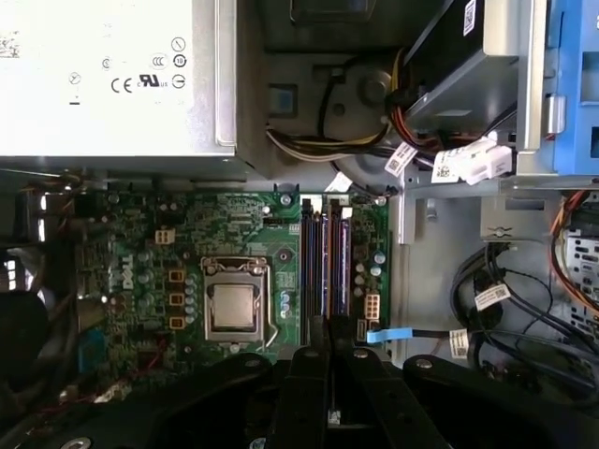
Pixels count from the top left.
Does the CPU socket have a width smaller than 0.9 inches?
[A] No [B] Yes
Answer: [A] No
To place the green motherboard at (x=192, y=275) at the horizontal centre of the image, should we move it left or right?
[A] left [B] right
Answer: [B] right
